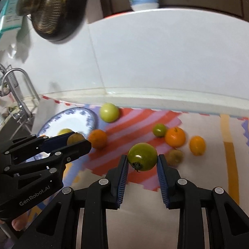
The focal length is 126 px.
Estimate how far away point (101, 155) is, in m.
0.24
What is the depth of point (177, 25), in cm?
17.3
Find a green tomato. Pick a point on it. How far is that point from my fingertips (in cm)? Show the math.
Where the fingertips would meet: at (143, 158), depth ≈ 12.9 cm
Green tomato: at (142, 157), depth ≈ 10.7 cm
Forward = object depth − fingertip depth = 10.7 − 12.9 = -2.2 cm
Right of the fingertips ≈ -0.1 cm
Down from the fingertips ≈ -0.8 cm
Straight-line distance = √(forward² + right² + down²) = √((-2.2)² + (-0.1)² + (-0.8)²) = 2.3 cm
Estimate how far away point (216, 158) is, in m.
0.20
